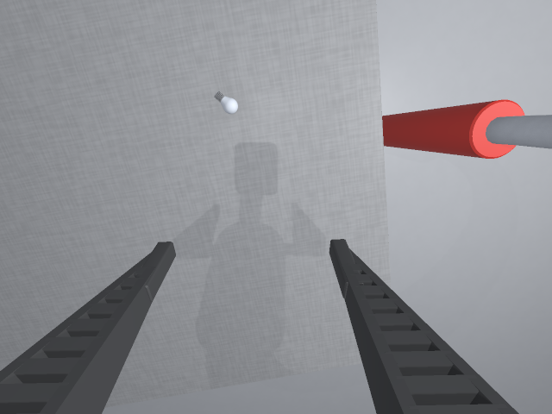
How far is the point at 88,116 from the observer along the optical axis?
389 millimetres

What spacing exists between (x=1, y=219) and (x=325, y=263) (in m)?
0.567

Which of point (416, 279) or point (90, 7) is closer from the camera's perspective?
point (90, 7)

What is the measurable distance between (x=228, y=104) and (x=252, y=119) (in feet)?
0.144

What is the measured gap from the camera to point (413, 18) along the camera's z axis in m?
1.076

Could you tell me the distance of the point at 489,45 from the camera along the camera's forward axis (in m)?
1.117

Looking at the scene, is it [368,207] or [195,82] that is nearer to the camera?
[195,82]

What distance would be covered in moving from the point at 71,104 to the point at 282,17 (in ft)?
1.115

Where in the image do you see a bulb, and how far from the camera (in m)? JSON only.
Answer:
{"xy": [227, 103], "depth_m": 0.371}

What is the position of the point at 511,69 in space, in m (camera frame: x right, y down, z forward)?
(1.069, -0.623, 1.148)

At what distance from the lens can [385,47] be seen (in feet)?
3.618

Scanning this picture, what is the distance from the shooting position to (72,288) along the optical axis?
1.546 ft

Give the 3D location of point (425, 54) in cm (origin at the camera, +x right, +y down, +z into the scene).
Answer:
(66.0, -67.1, 111.7)

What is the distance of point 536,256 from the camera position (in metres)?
1.434

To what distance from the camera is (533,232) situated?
1.389m

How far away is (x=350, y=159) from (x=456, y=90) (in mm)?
1121

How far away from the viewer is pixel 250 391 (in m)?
1.638

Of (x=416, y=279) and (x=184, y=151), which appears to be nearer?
(x=184, y=151)
